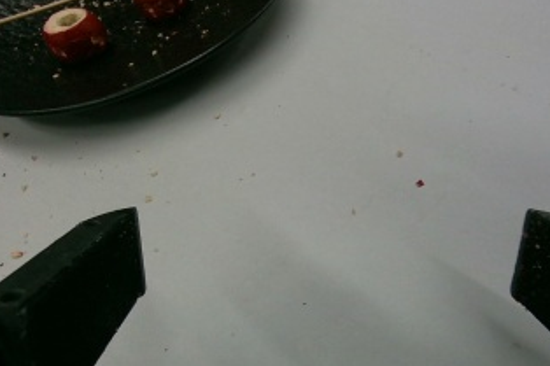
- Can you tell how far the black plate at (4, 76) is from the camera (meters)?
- 0.206 meters
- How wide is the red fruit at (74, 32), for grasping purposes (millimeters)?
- 29 millimeters
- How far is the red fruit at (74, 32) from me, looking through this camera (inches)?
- 7.8 inches
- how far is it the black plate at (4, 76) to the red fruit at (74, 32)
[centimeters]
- 4.9 centimeters
